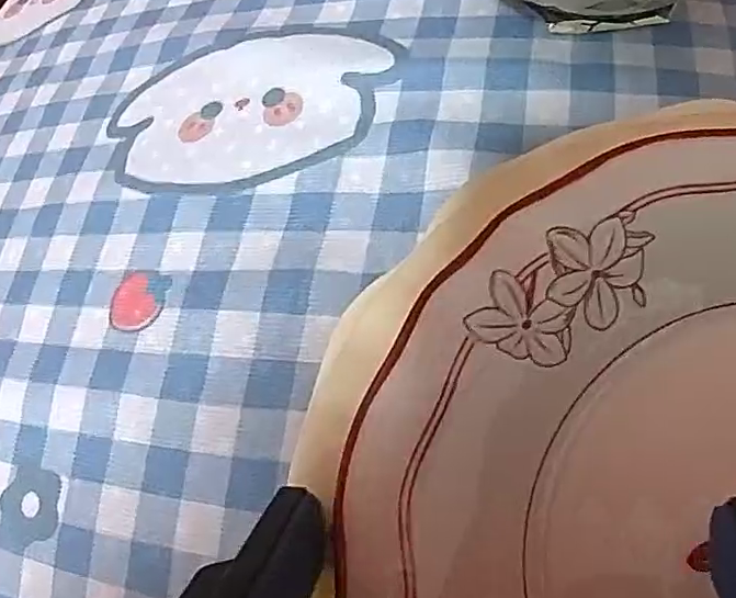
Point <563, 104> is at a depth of 21 cm.
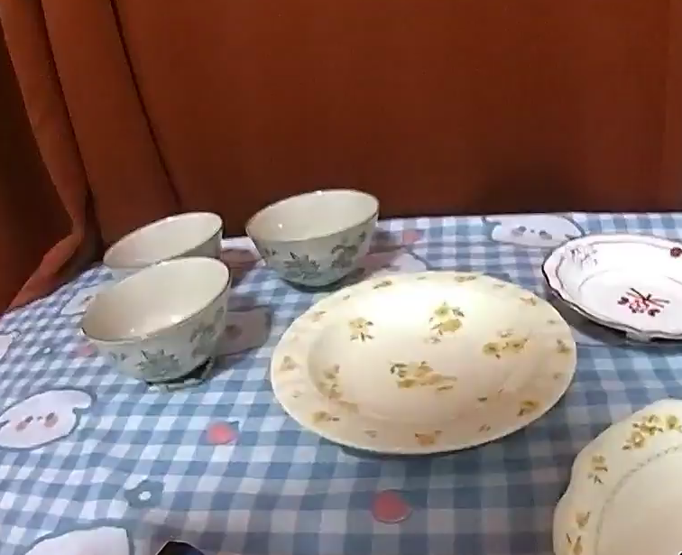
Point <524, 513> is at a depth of 27 cm.
